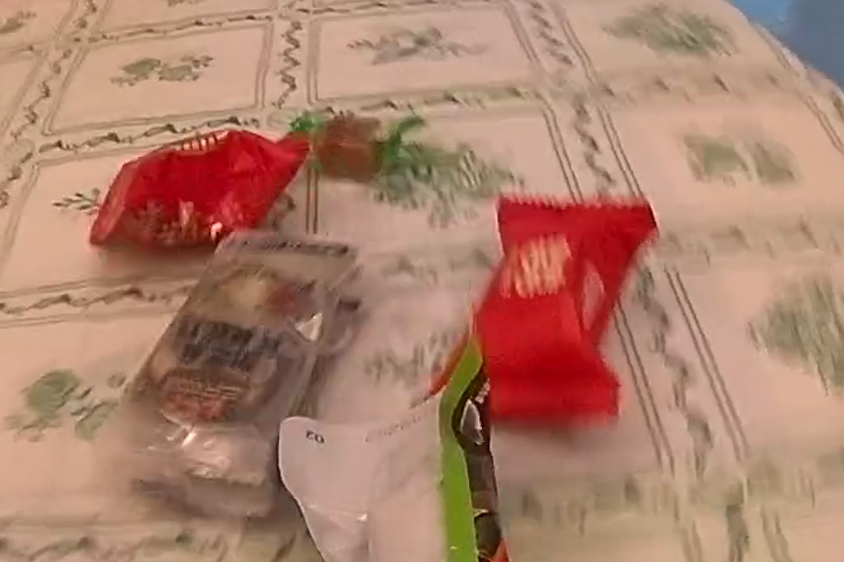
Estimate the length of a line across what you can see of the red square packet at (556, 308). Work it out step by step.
Physical size ≈ 3.1 cm
Edges: (483, 293), (611, 320)
Apparent size = √((611 - 483)² + (320 - 293)²) = 131 px
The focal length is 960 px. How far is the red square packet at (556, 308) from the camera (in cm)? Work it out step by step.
Depth = focal length · physical size / apparent size = 960 · 3.1 / 131 = 22.7 cm
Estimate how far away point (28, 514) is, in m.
0.212
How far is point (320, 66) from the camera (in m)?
0.349
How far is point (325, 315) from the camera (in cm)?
22.6
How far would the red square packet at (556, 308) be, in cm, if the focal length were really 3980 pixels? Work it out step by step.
Depth = focal length · physical size / apparent size = 3980 · 3.1 / 131 = 94.2 cm
